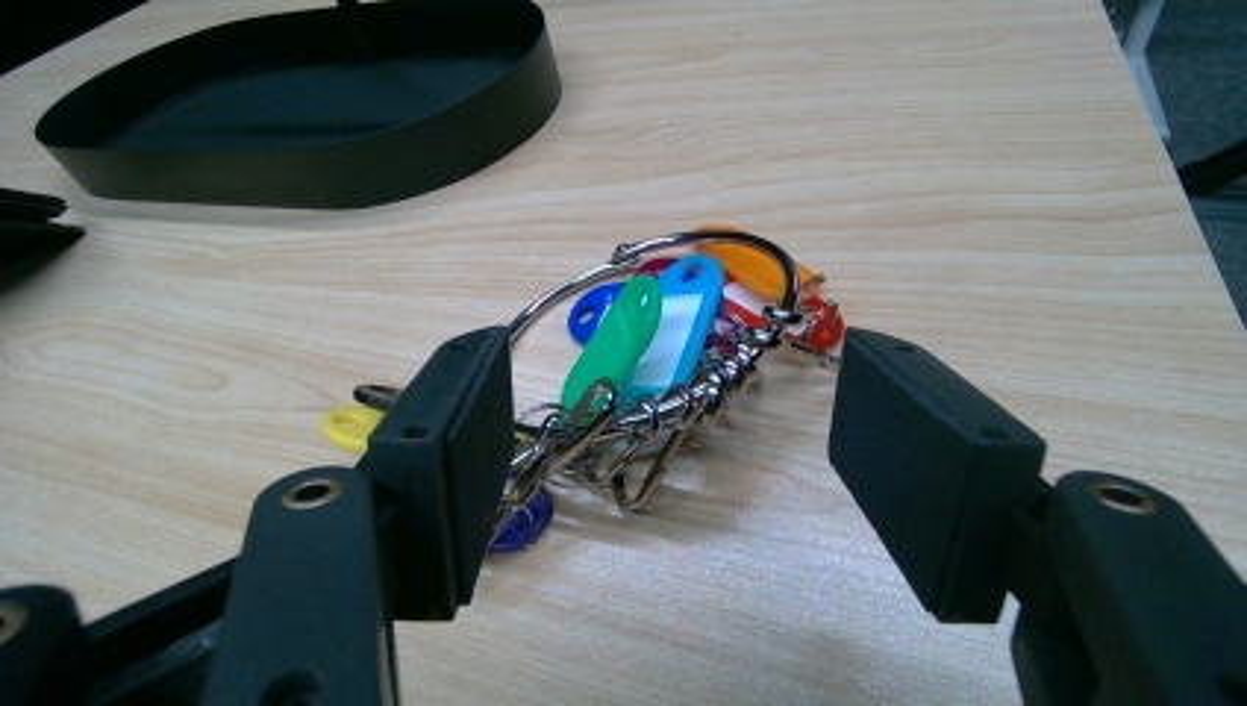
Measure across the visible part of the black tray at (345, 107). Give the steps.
True span ~ 24.7 cm
Edge pixels: (51, 152), (556, 74)
Span in the image = sqrt((556 - 51)**2 + (152 - 74)**2) = 511 px
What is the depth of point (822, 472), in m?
0.14
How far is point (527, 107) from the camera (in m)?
0.27
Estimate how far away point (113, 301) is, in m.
0.25
